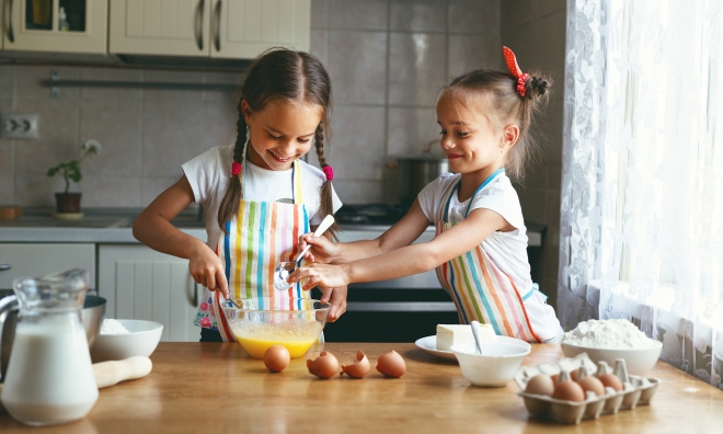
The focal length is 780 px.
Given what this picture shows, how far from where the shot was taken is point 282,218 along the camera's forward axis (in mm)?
1654

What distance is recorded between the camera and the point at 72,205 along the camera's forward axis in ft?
8.95

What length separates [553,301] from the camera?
8.09ft

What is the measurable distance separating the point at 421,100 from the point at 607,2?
1199mm

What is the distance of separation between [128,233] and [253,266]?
34.9 inches

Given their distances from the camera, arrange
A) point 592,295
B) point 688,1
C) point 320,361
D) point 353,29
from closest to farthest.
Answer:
point 320,361 < point 688,1 < point 592,295 < point 353,29

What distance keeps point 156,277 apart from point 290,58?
44.0 inches

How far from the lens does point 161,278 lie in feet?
8.02

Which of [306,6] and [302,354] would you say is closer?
[302,354]

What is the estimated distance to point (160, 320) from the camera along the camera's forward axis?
96.7 inches

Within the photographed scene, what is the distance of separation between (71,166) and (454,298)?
1711mm

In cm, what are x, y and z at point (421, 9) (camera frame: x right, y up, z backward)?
(23, 81, -304)

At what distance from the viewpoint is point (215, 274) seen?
136 cm

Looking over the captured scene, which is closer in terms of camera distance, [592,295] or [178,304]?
[592,295]

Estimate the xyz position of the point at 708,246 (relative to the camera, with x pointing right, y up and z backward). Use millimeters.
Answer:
(646, -54, -1445)

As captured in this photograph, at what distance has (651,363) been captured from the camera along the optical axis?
1201mm

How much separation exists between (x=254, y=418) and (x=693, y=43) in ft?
3.70

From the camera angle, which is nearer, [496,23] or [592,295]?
[592,295]

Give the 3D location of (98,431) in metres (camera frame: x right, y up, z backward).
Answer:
(-0.32, -0.26, -0.94)

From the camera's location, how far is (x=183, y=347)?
1.39m

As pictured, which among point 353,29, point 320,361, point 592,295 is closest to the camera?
point 320,361

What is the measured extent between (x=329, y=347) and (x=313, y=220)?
0.41 meters

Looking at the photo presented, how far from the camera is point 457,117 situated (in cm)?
160
